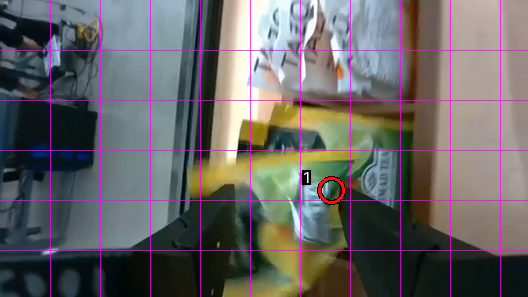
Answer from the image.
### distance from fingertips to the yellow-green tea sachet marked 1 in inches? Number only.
1.2

